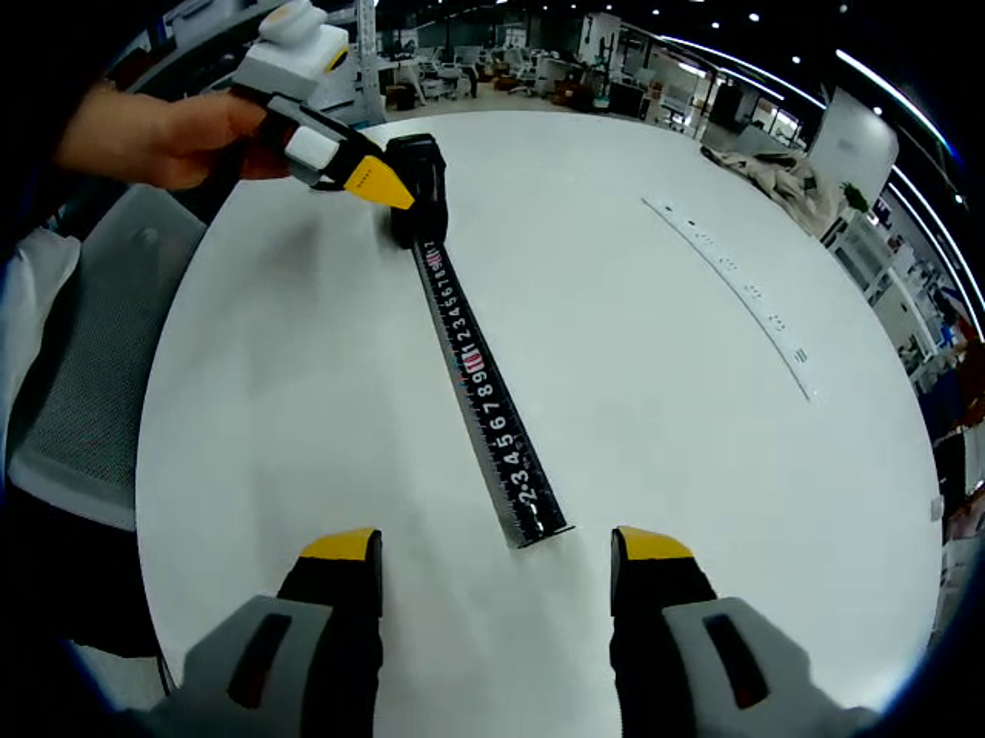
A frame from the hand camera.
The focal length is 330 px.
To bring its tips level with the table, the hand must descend 2.7 cm.
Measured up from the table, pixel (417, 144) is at 8.2 cm.
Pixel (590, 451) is 0.0 cm above the table.
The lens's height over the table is 16.6 cm.
